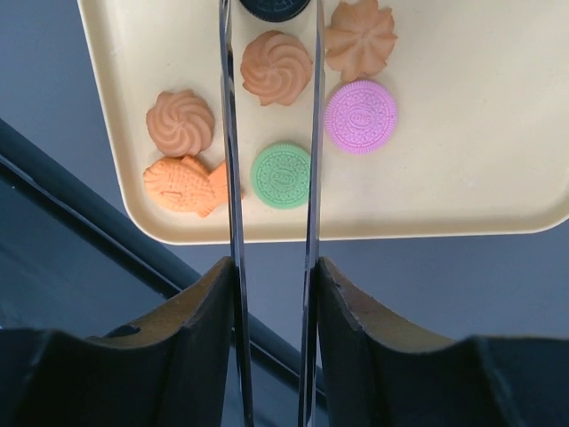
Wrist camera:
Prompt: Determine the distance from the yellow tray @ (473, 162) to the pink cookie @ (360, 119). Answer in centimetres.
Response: Close to 8.3 centimetres.

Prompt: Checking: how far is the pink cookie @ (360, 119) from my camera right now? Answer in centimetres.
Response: Around 21.3 centimetres.

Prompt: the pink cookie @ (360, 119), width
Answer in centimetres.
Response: I'd put it at 4.3 centimetres.

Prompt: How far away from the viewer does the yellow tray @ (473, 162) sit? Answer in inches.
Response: About 9.0 inches.

